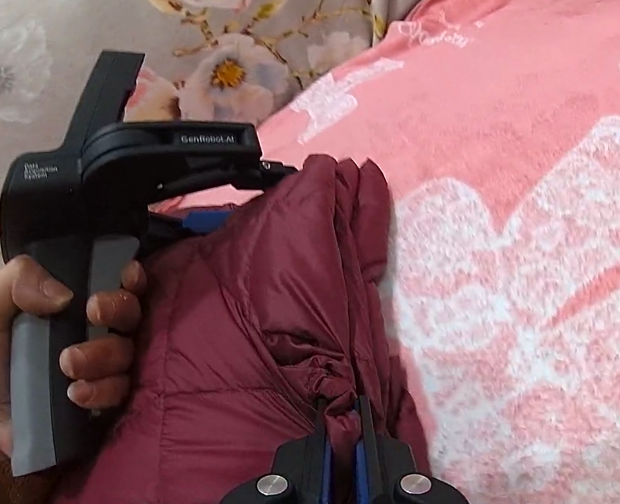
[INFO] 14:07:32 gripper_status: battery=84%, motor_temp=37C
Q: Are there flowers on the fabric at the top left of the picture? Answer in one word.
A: Yes
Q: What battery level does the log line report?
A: 84%
Q: Please tell me the depth of the point at [532, 302] as seen from the camera. I need it in inches. Roughly is fine. Return JSON.
A: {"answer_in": 5}
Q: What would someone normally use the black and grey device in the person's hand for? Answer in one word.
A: Gripping
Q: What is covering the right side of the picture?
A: It is a pink and white patterned blanket.
Q: For the log: distance between the point at [466, 161] and the point at [173, 133] (inches)? Roughly is fine. Return JSON.
A: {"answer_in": 7}
Q: Depth reading at the point at [87, 226] (inches)? Roughly is fine. Return JSON.
A: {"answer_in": 6}
